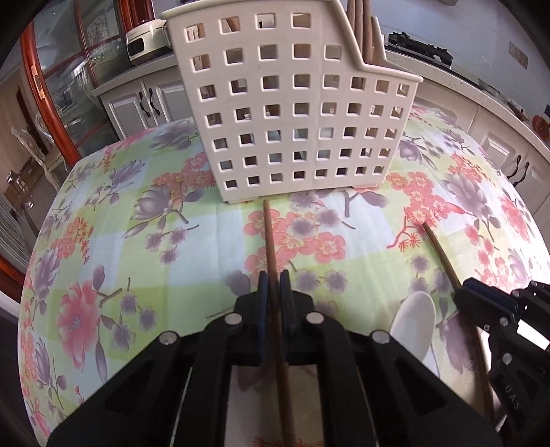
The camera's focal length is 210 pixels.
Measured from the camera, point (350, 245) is 143mm away.
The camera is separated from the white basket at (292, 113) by 111mm.
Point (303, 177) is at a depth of 156mm.
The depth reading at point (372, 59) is 115mm.
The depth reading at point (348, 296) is 123mm.
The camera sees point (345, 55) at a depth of 80mm.
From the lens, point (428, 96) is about 362mm away.
